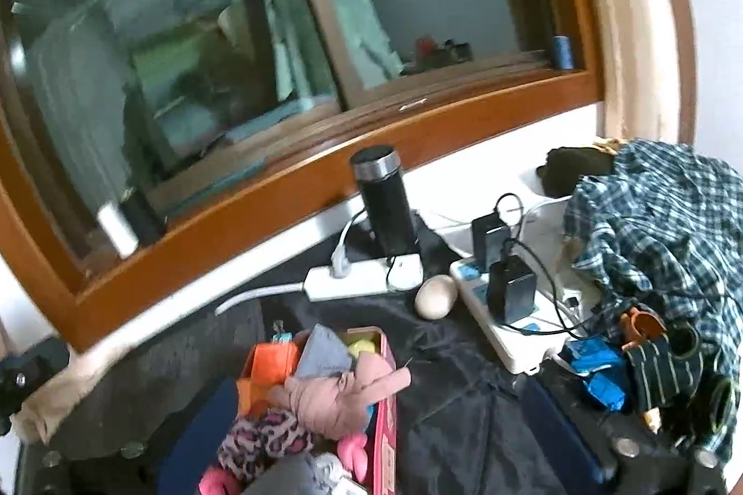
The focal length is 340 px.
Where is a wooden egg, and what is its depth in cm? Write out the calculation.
Pixel: (435, 297)
Endpoints: (425, 319), (447, 276)
Size in the image = √((447 - 425)² + (319 - 276)²) = 48 px
Actual size ≈ 6.4 cm
Depth = focal length · actual size / size in the image = 340 · 6.4 / 48 = 45.3 cm
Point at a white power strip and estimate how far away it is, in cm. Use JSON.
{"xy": [364, 279], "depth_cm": 50.8}
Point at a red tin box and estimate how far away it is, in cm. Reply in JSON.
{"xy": [387, 458], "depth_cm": 28.7}
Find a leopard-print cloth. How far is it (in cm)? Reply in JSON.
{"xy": [264, 439], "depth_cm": 25.7}
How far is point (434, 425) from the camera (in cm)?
33.0
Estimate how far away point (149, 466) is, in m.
0.061
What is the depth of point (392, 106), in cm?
67.9
